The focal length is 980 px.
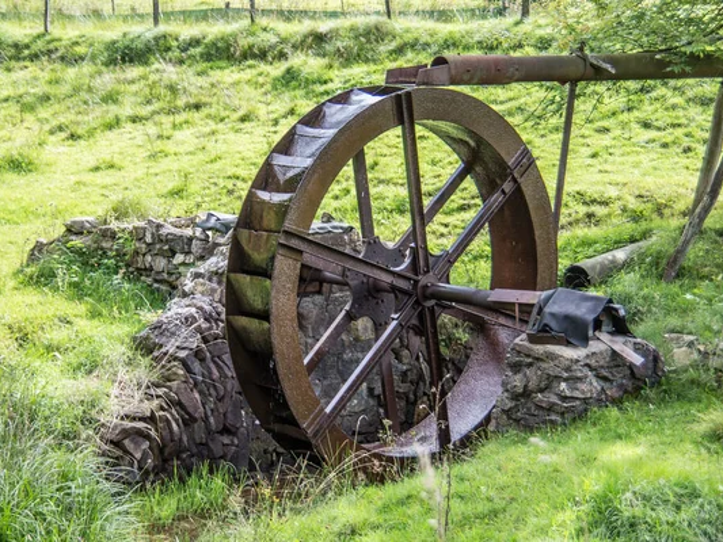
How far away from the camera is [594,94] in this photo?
1472cm

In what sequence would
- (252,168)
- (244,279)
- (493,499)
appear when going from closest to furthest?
(493,499) → (244,279) → (252,168)

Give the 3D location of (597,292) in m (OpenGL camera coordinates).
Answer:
(2.29, -0.20, -9.53)

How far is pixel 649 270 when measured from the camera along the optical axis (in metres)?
9.91

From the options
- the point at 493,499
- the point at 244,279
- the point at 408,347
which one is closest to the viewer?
the point at 493,499

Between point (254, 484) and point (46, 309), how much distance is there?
119 inches

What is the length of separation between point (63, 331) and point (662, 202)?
24.5ft

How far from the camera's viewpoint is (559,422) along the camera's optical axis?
6.58m

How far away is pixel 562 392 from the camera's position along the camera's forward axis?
6645 mm

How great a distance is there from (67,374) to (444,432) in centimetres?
291

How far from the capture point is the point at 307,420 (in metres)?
6.93

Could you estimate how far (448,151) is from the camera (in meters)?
14.1

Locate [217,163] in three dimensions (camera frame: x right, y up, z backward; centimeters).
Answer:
(-208, 156, -1414)

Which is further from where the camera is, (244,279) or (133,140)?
(133,140)

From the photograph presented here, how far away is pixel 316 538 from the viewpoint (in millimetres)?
5153

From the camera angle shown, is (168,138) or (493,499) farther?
(168,138)

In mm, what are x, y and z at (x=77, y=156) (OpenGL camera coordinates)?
(-4397, 1778, -15125)

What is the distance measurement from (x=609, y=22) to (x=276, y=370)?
472cm

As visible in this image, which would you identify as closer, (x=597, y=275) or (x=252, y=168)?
(x=597, y=275)

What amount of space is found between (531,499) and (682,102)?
11459mm

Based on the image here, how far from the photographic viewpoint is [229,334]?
23.6 feet

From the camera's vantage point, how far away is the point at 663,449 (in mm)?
5623

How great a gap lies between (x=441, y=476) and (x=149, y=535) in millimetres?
1742
